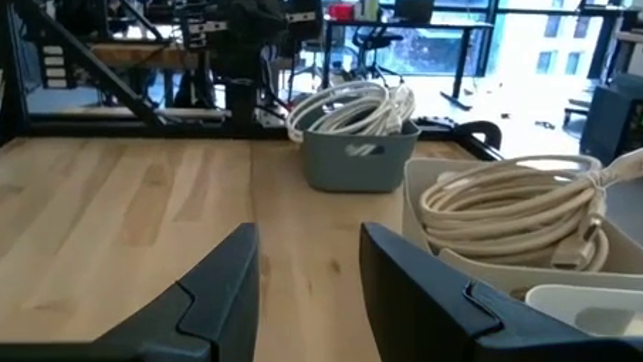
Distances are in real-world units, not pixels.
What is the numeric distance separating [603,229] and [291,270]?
9.84 inches

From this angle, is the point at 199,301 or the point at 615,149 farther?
the point at 615,149

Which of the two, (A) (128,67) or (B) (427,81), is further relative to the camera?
(B) (427,81)

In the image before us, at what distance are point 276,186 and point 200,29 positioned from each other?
0.214 metres

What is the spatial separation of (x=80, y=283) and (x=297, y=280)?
0.617 feet

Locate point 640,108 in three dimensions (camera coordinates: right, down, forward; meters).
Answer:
(1.953, -0.448, 3.017)

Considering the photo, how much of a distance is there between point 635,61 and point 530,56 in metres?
1.047

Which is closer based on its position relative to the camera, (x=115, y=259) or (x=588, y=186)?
(x=588, y=186)

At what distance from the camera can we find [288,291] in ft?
1.299

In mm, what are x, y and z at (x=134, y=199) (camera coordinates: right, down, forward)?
(-221, 22, 524)

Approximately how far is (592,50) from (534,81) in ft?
1.733

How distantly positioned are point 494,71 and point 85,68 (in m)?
4.266

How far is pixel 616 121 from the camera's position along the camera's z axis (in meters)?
3.103

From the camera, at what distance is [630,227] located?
246.1cm

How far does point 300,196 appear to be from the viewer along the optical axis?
567 millimetres

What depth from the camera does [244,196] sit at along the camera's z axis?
55.5 cm

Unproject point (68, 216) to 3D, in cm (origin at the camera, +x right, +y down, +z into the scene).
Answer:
(-27.5, 3.9, 47.7)

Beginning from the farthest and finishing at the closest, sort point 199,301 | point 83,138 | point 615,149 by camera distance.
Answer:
point 615,149 > point 83,138 > point 199,301

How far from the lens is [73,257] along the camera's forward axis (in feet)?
1.349

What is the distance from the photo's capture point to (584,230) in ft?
1.042

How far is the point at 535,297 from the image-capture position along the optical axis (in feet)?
0.935

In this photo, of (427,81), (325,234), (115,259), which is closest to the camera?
(115,259)

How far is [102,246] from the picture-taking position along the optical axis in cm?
43.3
